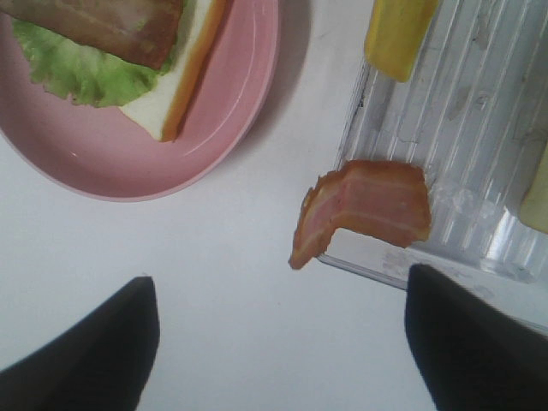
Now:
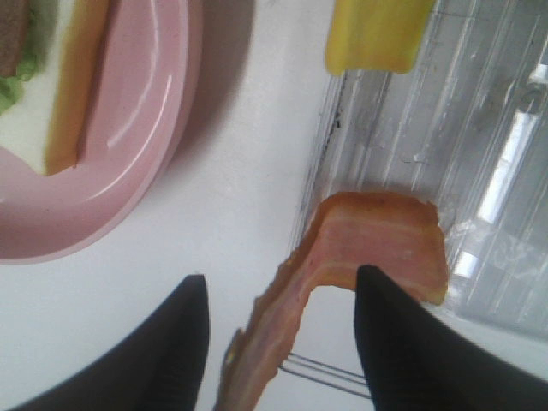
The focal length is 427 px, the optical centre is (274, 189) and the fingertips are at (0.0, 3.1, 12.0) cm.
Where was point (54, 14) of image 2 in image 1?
[188, 35]
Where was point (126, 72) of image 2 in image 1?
[220, 77]
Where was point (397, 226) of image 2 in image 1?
[396, 185]
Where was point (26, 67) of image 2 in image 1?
[165, 66]
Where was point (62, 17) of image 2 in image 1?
[191, 37]
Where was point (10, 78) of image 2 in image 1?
[155, 71]
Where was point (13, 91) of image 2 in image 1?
[150, 82]
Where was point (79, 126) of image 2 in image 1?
[183, 112]
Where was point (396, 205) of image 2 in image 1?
[396, 169]
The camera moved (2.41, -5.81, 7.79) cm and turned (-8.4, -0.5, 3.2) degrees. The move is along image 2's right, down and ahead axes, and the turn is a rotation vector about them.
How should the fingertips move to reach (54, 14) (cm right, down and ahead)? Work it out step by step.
Match in image 1: (188, 35)
Lens distortion: small
Without the rotation = (188, 35) rotated by (8.4, 0.5, -3.2) degrees = (175, -34)
Disparity in x = 175 - 54 = 121 px
Pixels from centre = 175 - 274 = -99 px
Depth = (focal length × move right - pixels from centre × move ahead) / disparity = (427 × 2.41 - (-99) × 7.79) / 121 = (1029.07 - (-771.21)) / 121 = 1800.28 / 121 = 14.9 cm
Right of the camera = (x - centre x) × depth / focal length = (54 - 274) × 14.9 / 427 = -7.7 cm
Down from the camera = (y - centre y) × depth / focal length = (14 - 189) × 14.9 / 427 = -6.1 cm
From the fingertips = (right, down, depth) - fingertips = (-7.7, -6.1, 14.9) - (0.0, 3.1, 12.0) = (-7.7, -9.2, 2.9) cm
Between the fingers? no
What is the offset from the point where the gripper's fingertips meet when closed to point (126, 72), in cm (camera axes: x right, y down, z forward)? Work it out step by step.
Match in image 1: (220, 77)
Lens distortion: small
Without the rotation = (220, 77) rotated by (8.4, 0.5, -3.2) degrees = (213, 10)
Disparity in x = 213 - 126 = 87 px
Pixels from centre = 213 - 274 = -61 px
Depth = (focal length × move right - pixels from centre × move ahead) / disparity = (427 × 2.41 - (-61) × 7.79) / 87 = (1029.07 - (-475.19)) / 87 = 1504.26 / 87 = 17.3 cm
Right of the camera = (x - centre x) × depth / focal length = (126 - 274) × 17.3 / 427 = -6.0 cm
Down from the camera = (y - centre y) × depth / focal length = (72 - 189) × 17.3 / 427 = -4.7 cm
From the fingertips = (right, down, depth) - fingertips = (-6.0, -4.7, 17.3) - (0.0, 3.1, 12.0) = (-6.0, -7.8, 5.3) cm
Between the fingers? no
